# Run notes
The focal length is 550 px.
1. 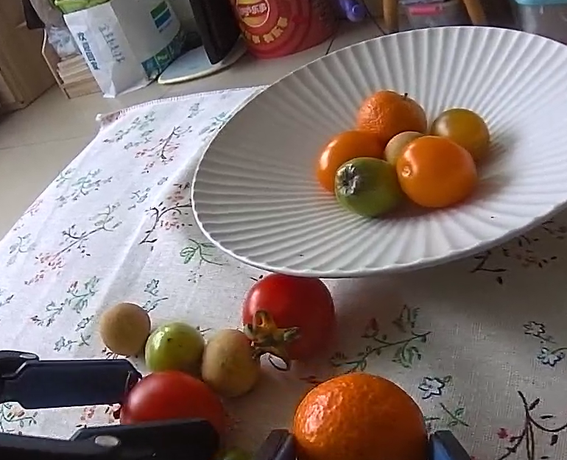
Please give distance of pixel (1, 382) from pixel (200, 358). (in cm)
8.1cm
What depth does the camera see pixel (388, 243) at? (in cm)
21.3cm
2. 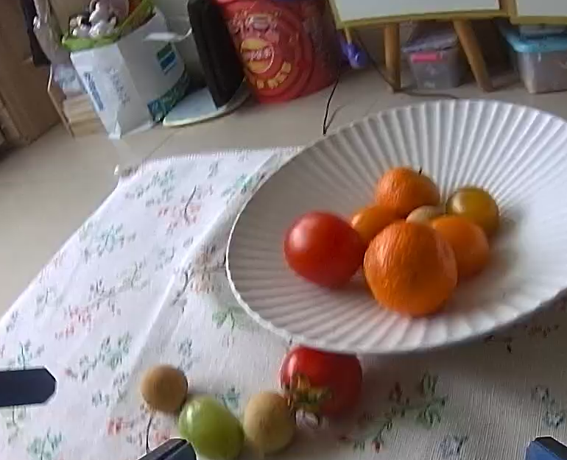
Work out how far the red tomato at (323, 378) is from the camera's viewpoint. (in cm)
22.5cm
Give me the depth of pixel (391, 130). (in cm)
35.7cm
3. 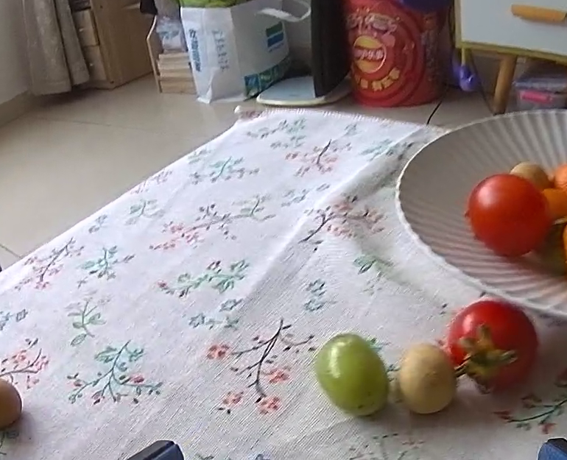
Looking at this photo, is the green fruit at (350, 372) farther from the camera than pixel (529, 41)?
no
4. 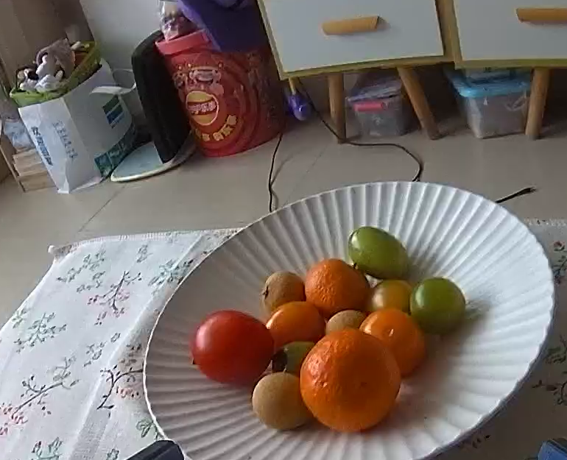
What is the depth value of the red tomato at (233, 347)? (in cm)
25.2cm
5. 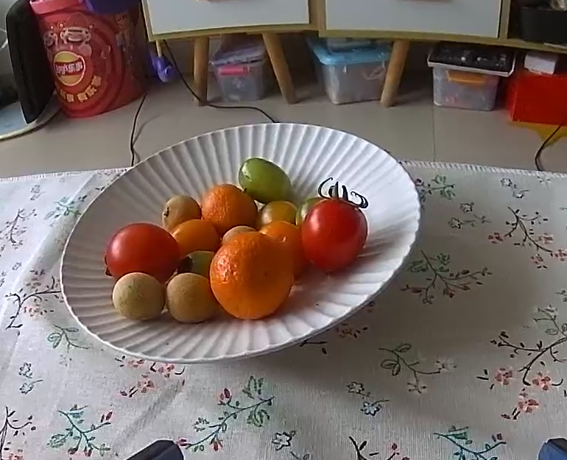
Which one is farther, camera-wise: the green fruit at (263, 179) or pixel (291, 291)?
the green fruit at (263, 179)
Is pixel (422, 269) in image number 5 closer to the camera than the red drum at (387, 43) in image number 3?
yes
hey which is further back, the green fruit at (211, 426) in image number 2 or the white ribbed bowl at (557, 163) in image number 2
the white ribbed bowl
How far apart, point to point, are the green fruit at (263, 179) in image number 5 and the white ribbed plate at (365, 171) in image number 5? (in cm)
6.3cm
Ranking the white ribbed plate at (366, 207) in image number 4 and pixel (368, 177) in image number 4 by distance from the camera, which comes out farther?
pixel (368, 177) in image number 4
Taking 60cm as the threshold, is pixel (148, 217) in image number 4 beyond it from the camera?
yes
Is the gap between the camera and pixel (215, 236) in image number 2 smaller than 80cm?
yes
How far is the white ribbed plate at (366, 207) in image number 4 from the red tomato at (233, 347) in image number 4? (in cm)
13.2cm
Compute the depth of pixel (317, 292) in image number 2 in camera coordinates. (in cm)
27.5cm
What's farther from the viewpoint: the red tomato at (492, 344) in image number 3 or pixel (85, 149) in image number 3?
pixel (85, 149) in image number 3
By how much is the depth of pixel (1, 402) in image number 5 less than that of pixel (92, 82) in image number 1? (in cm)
145.1cm
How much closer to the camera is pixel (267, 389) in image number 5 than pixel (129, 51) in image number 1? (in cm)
126.4cm
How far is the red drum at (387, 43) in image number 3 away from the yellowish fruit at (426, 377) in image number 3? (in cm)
124.8cm
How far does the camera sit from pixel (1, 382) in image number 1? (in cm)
17.7cm
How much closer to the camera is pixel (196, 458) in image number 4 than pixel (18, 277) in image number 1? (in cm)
15.1cm
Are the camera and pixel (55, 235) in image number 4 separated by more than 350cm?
no
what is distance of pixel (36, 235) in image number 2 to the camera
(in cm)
135.5cm
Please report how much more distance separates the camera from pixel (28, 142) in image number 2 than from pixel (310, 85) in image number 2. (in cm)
68.0cm
